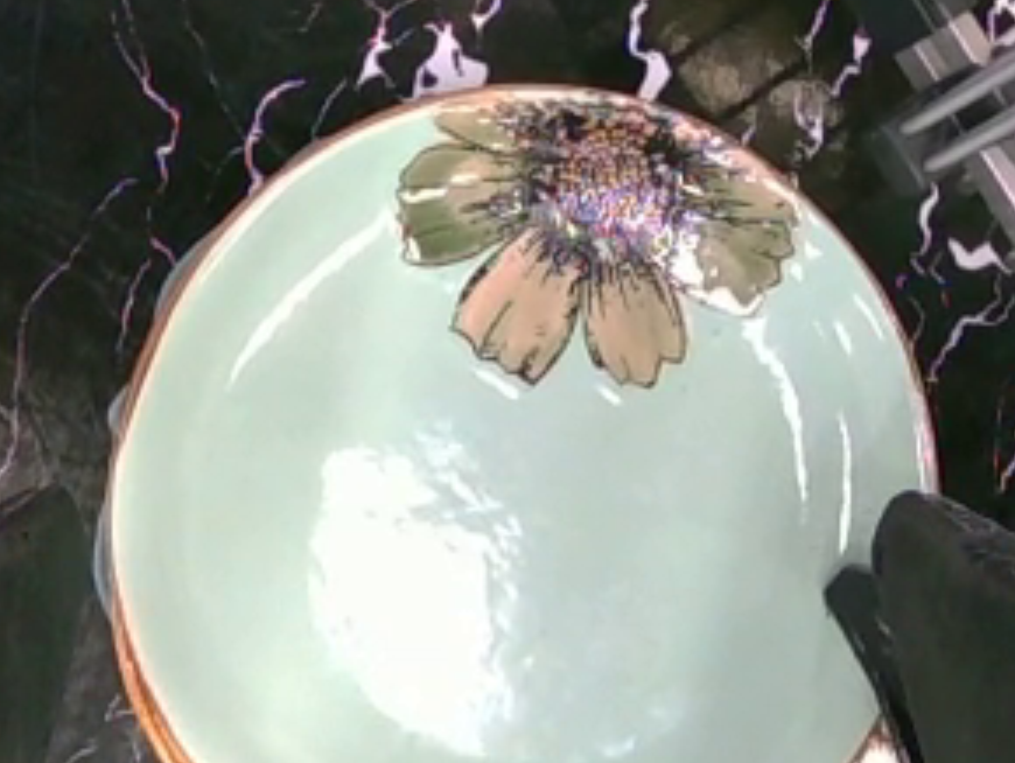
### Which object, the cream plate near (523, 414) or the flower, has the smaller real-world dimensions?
flower

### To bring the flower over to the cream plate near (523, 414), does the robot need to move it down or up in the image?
down

